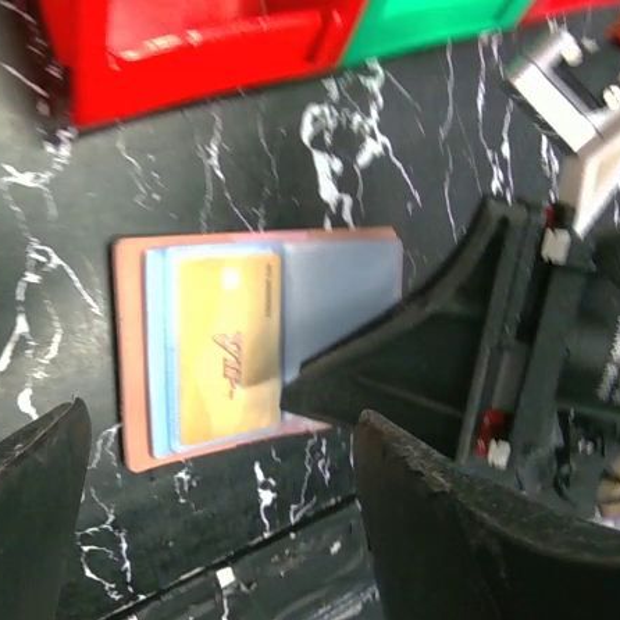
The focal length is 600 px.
the gold card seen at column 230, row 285 L-R distance from jaws (cm): right 0.4
the gold card camera range (cm): 27.3
